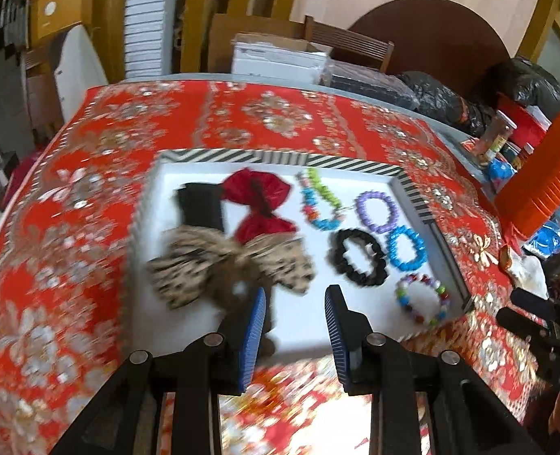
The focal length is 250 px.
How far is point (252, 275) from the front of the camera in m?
0.194

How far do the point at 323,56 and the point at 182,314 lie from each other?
2.252 feet

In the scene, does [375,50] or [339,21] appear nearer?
[375,50]

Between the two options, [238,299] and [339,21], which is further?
[339,21]

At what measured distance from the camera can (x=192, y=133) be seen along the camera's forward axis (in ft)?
1.136

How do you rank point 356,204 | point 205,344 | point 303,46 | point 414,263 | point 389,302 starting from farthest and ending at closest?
point 303,46
point 356,204
point 414,263
point 389,302
point 205,344

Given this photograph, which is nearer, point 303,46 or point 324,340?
point 324,340

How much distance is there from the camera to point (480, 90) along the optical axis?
937mm

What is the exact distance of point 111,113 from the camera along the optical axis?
0.358 m

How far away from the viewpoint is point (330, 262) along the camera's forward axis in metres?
0.249

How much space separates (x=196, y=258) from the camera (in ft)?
0.598

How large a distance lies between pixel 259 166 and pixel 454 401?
11.45 inches

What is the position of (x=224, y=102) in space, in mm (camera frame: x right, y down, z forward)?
(-109, -237, 426)

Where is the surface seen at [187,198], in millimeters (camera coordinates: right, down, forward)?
(-90, -29, 232)

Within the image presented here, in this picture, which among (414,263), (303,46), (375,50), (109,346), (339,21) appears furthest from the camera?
(339,21)

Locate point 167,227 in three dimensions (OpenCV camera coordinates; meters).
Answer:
(-0.115, 0.000, 0.238)

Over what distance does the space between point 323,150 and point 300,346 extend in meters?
0.293

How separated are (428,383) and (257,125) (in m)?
0.407

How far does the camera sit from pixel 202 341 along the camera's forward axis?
0.077 metres

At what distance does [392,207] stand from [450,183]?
22.3 cm

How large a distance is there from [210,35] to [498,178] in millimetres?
1102

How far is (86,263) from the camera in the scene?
0.641ft

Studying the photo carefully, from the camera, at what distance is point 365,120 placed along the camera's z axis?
49.3cm
